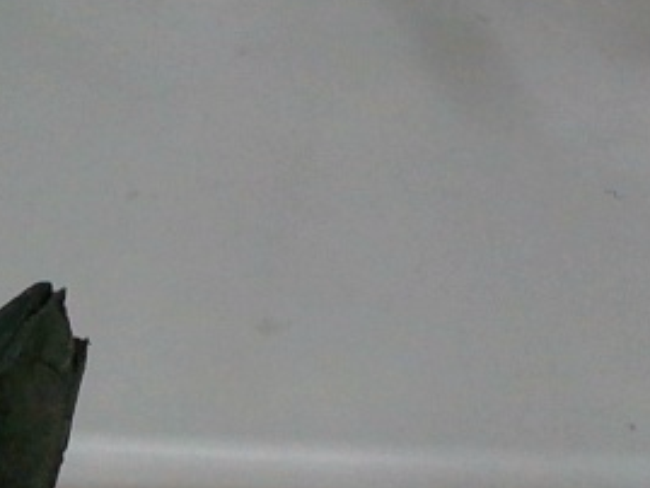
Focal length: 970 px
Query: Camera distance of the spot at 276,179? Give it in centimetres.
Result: 36.4 cm
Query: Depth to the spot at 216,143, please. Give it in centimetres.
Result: 38.2 cm
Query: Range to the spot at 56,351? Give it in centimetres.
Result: 9.7 cm
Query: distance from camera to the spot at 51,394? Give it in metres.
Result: 0.097 m
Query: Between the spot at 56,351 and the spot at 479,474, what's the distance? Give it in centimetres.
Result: 18.9 cm
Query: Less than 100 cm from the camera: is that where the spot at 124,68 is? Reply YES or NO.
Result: YES
